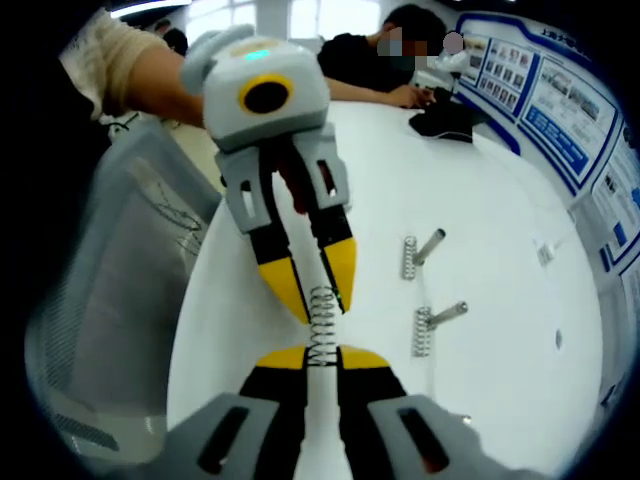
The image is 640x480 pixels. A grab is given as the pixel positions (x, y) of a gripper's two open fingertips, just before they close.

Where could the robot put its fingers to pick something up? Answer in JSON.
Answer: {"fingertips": [[438, 299], [451, 333]]}

